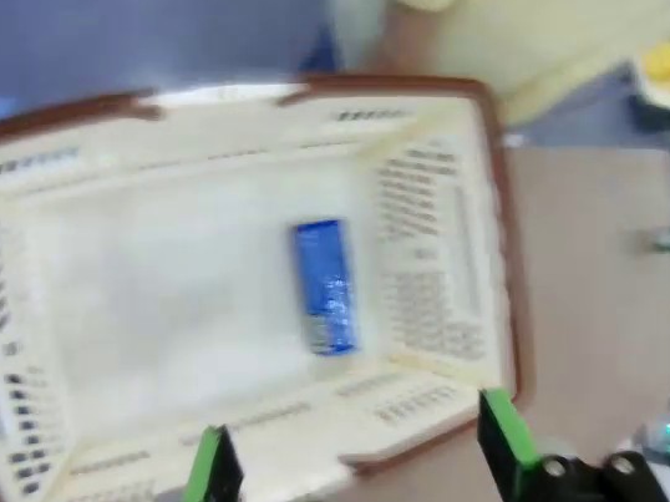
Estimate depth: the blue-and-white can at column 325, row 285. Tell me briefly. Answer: It's roughly 44.6 centimetres from the lens.
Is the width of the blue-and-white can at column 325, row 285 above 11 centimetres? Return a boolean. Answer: false
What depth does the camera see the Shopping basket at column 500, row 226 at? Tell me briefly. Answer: The camera is 31.5 centimetres from the Shopping basket at column 500, row 226.
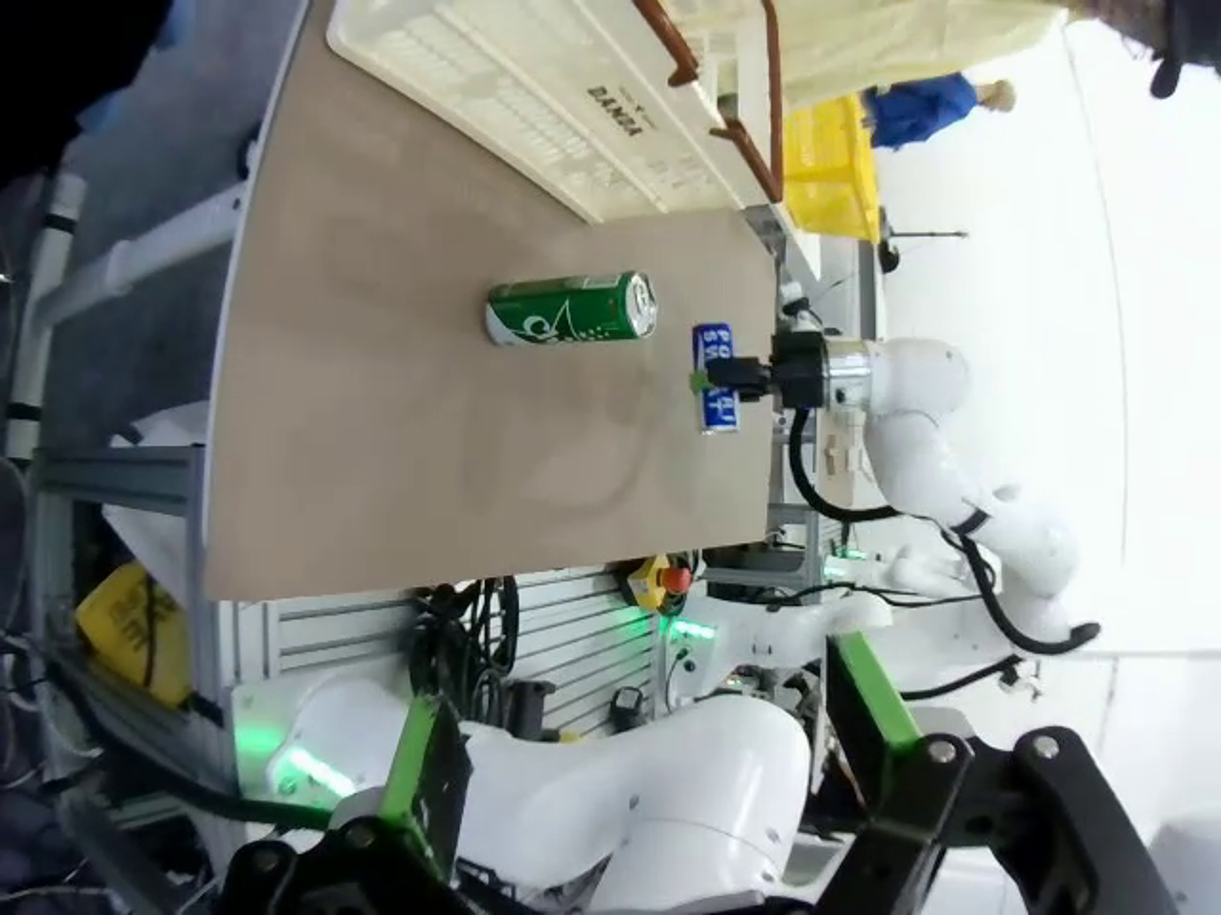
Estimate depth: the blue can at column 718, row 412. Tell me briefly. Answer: It's roughly 83.1 centimetres from the lens.
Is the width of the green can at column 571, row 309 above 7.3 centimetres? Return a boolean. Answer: false
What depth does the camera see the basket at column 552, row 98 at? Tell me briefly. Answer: The camera is 45.3 centimetres from the basket at column 552, row 98.
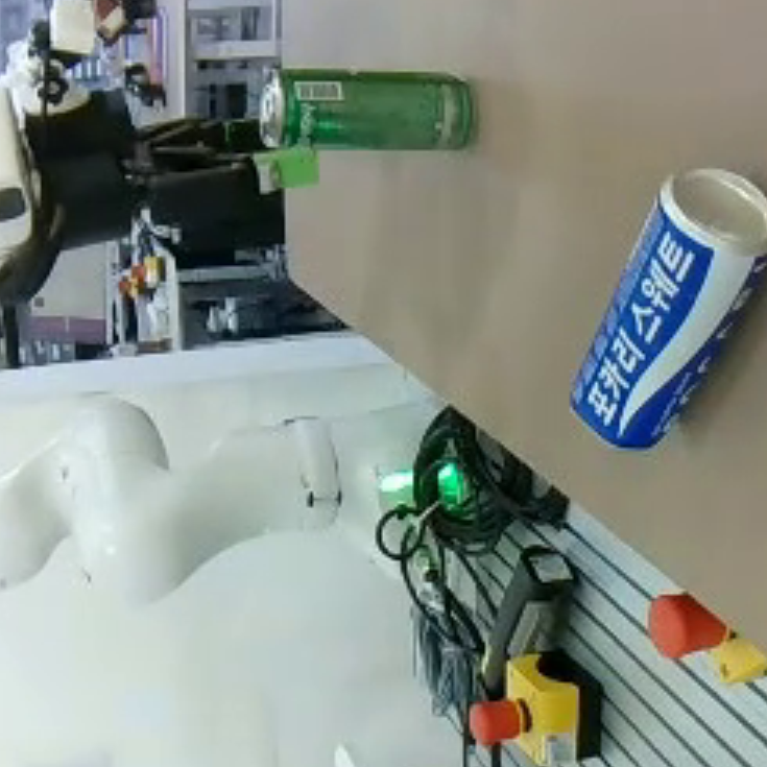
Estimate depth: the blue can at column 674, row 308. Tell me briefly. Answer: It's roughly 46.2 centimetres from the lens.
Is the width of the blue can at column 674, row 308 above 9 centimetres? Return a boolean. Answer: false
